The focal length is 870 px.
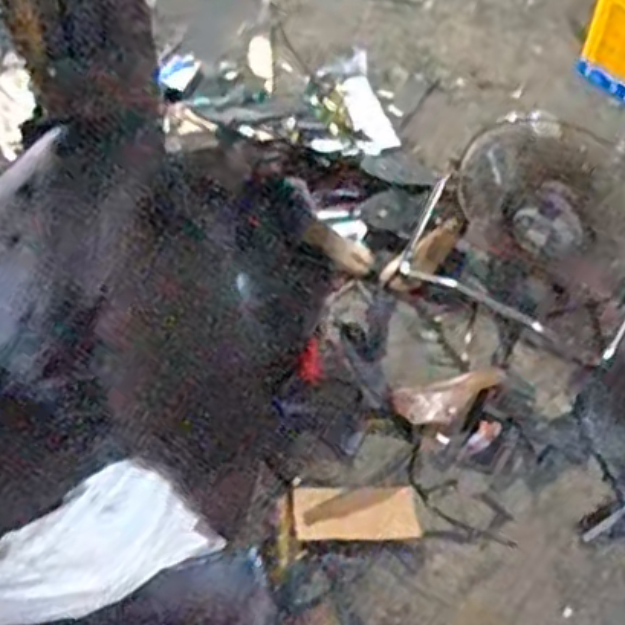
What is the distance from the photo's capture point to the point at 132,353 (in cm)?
131.8

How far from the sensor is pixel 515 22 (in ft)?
8.498

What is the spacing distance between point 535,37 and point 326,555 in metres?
1.678

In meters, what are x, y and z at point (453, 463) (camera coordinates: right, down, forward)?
(0.267, 0.288, 1.629)

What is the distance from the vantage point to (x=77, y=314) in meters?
1.266

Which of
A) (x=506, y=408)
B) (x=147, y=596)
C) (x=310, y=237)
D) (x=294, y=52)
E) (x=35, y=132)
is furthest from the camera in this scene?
(x=294, y=52)

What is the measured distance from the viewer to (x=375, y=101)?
91.26 inches

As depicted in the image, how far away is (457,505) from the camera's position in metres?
1.578

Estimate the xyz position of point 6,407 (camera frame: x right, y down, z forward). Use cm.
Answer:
(-45.3, 14.3, 129.5)

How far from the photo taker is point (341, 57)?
243.6cm

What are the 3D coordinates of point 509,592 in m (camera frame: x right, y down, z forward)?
(0.347, 0.491, 1.478)

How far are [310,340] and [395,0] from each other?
50.82 inches

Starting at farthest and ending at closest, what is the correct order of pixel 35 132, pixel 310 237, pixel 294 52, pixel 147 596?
pixel 294 52 > pixel 310 237 > pixel 35 132 > pixel 147 596

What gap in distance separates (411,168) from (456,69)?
431 mm

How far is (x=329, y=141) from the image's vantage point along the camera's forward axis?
7.131ft

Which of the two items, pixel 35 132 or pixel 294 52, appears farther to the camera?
pixel 294 52

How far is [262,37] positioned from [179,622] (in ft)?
5.396

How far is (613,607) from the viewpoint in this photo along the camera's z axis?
1458 millimetres

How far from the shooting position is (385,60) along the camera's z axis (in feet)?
8.059

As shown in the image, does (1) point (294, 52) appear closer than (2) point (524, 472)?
No

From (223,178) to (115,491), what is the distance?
891 millimetres

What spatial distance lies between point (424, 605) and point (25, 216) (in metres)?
0.887
